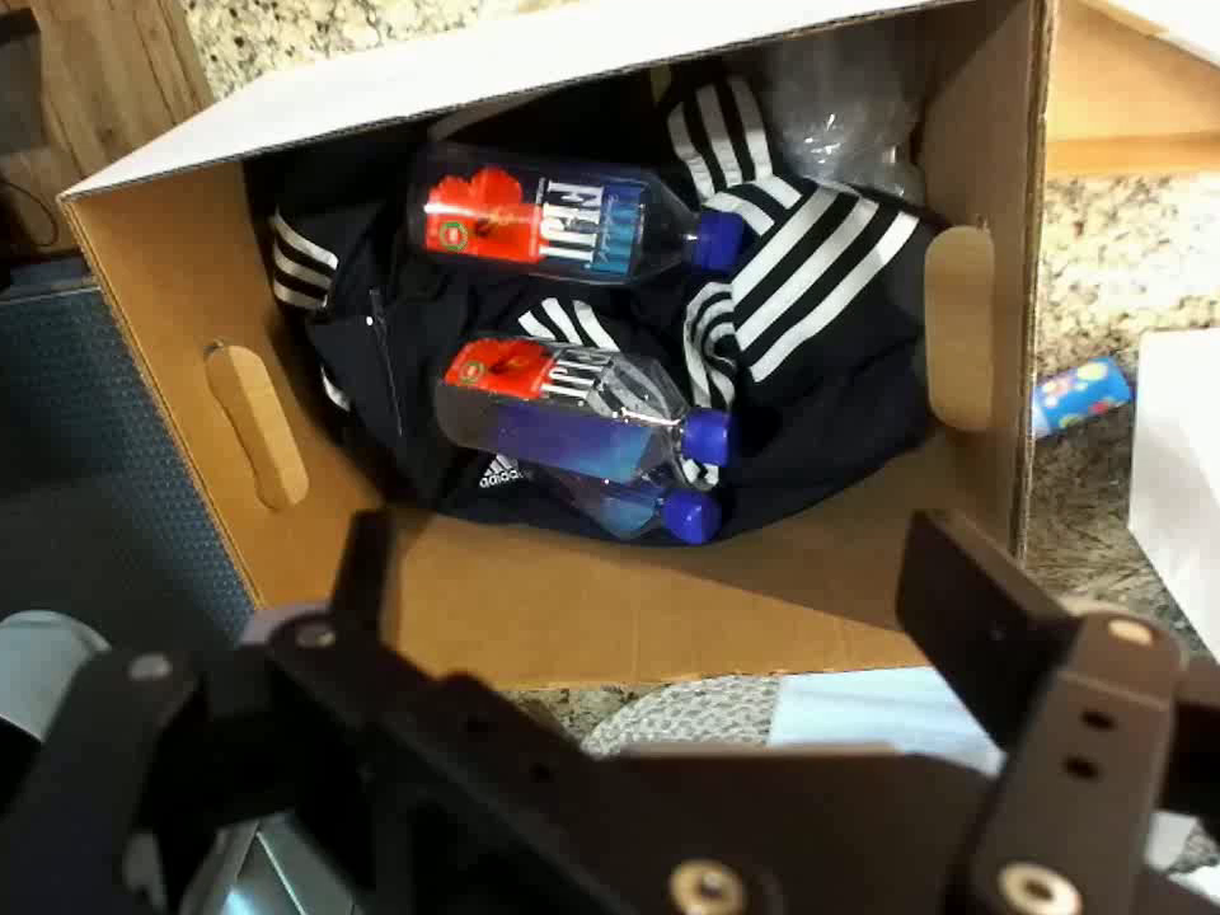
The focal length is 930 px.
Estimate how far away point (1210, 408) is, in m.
0.51
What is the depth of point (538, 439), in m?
0.55
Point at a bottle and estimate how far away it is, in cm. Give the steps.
Pixel: (571, 220)
Edge pixels: (567, 280), (583, 163)
Size in pixels = √((583 − 567)² + (280 − 163)²) = 118 px
Physical size ≈ 6.1 cm
Depth = focal length × physical size / size in pixels = 930 × 6.1 / 118 = 48.1 cm
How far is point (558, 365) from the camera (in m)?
0.54
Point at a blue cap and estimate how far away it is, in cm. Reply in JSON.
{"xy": [689, 512], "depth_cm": 54.1}
